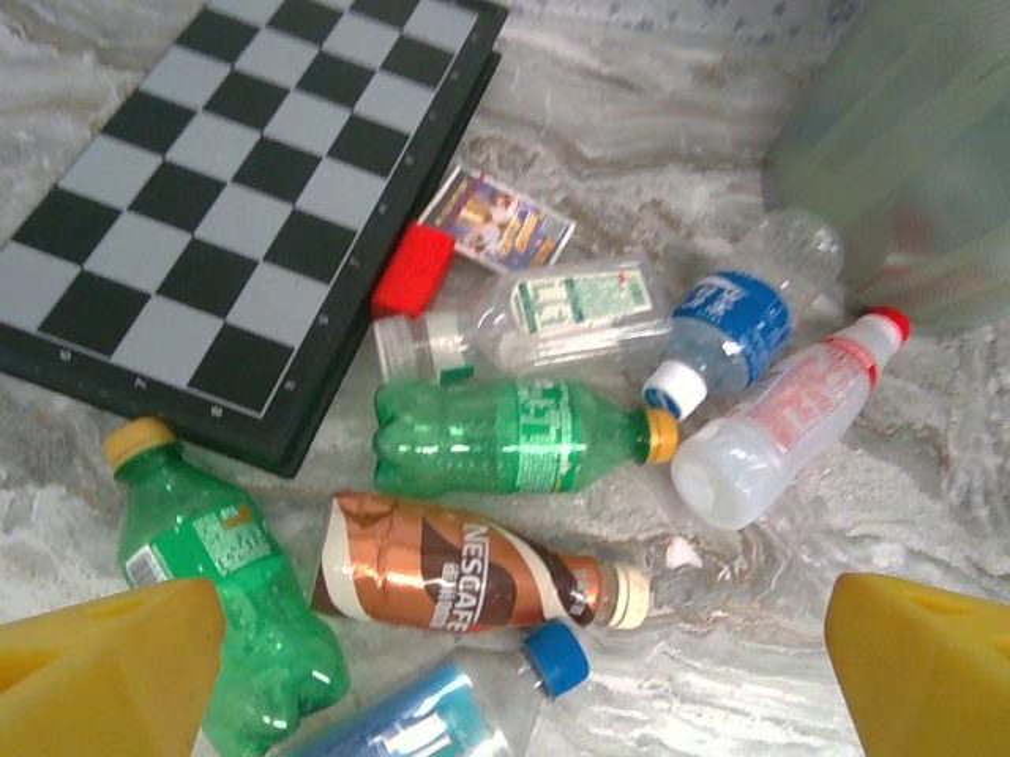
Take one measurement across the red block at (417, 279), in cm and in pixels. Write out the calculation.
True size ≈ 3.2 cm
Opposite edges: (388, 263), (437, 290)
Size in the image = √((437 - 388)² + (290 - 263)²) = 56 px
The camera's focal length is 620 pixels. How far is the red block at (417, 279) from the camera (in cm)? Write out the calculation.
Distance = focal length · true size / size in the image = 620 · 3.2 / 56 = 35.4 cm
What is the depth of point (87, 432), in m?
0.33
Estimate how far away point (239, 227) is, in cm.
34.2
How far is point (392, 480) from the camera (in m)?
0.30
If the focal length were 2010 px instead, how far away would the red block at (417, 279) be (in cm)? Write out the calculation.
Distance = focal length · true size / size in the image = 2010 · 3.2 / 56 = 114.9 cm
